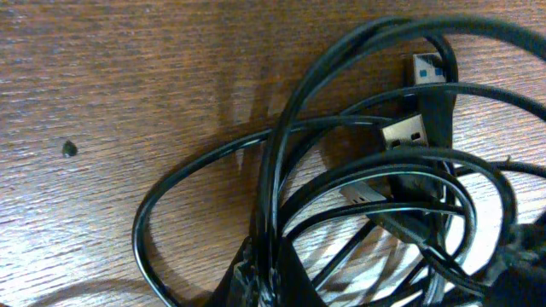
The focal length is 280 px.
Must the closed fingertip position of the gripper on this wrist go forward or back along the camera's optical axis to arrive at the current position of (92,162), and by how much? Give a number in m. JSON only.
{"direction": "back", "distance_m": 0.019}

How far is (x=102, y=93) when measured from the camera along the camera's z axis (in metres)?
0.071

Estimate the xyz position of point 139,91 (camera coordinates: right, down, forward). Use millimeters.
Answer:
(-36, -17, 74)

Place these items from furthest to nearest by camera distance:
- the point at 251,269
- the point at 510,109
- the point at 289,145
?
the point at 510,109 > the point at 289,145 > the point at 251,269

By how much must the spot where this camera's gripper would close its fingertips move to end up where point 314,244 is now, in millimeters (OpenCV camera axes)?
(17, 1, 11)

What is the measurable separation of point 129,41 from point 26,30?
0.84 inches

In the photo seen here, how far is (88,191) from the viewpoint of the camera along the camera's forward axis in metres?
0.078

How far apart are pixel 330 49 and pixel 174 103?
1.88 inches

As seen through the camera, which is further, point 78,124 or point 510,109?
point 510,109

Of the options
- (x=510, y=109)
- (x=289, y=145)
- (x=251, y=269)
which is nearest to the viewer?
(x=251, y=269)

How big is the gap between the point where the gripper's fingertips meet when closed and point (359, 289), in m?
0.054

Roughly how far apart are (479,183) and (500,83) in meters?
0.044

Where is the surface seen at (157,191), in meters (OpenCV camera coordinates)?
(-0.035, 0.011, 0.082)

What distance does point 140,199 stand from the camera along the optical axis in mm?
83

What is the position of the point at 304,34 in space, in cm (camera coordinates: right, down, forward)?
(0.9, -3.5, 8.1)

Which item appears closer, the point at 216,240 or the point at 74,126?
the point at 74,126

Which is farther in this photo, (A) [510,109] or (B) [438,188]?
(A) [510,109]

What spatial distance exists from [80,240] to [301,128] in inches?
2.93

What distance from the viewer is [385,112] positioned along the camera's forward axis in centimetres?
9.6

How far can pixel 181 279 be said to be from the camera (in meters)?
0.095

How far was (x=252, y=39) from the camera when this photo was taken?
7.7cm

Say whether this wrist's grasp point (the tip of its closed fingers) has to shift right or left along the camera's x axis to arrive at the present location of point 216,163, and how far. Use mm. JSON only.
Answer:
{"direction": "left", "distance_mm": 17}

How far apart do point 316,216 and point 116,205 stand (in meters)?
0.064

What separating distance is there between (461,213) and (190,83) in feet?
0.327

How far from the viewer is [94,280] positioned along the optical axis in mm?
87

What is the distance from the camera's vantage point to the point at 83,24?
66 millimetres

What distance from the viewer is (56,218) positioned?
0.078 metres
